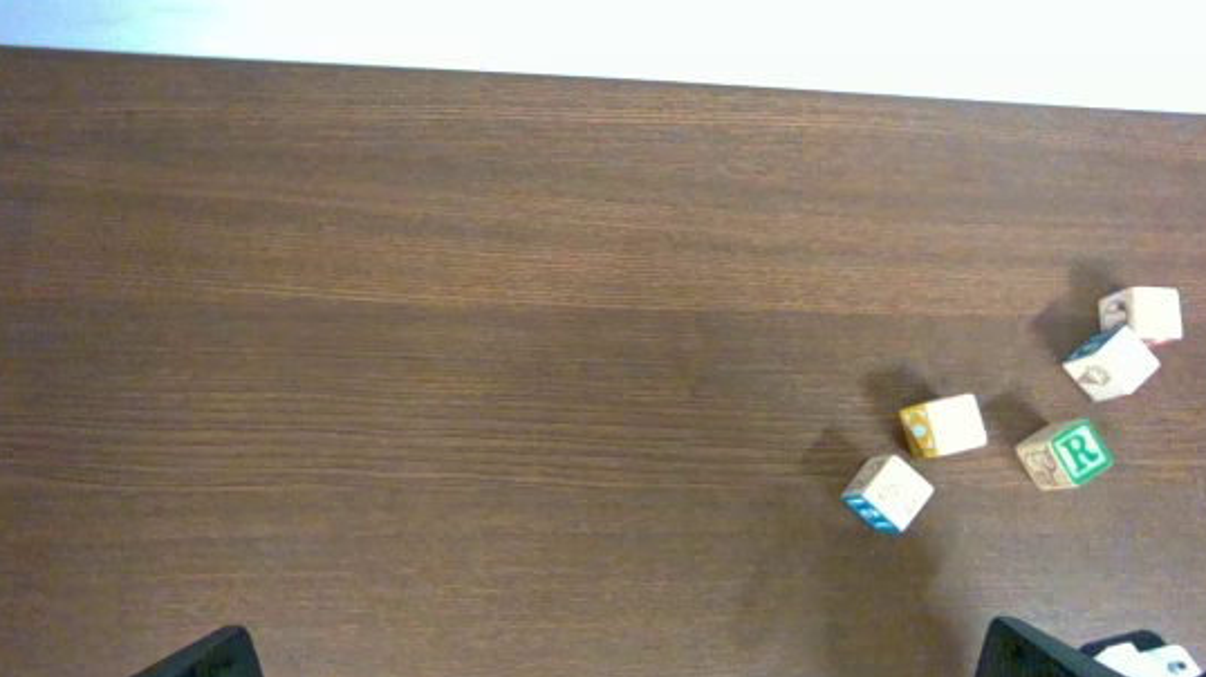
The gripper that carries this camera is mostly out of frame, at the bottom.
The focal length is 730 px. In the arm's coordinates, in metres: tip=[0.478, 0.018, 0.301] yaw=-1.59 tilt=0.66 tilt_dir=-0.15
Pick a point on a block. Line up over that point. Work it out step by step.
Block: pixel (888, 492)
Going straight down, the gripper lands at: (561, 578)
Error right in the picture ≈ 0.174 m
Error up in the picture ≈ 0.048 m
Picture right, in the arm's axes = (cos(yaw), sin(yaw)) = (cos(-1.59), sin(-1.59)) = (-0.019, -1.000)
Picture up, in the arm's axes = (-sin(yaw), cos(yaw)) = (1.000, -0.019)
Move = error right * picture right + error up * picture up = 0.174 * (-0.019, -1.000) + 0.048 * (1.000, -0.019) = (0.045, -0.175) m
Goal = tip + move = (0.478, 0.018) + (0.045, -0.175) = (0.523, -0.157) m
Length of the move = sqrt(0.045^2 + (-0.175)^2) = 0.181 m
Lined up to begin with (within 0.02 m)? 0.181 >= 0.02, so no
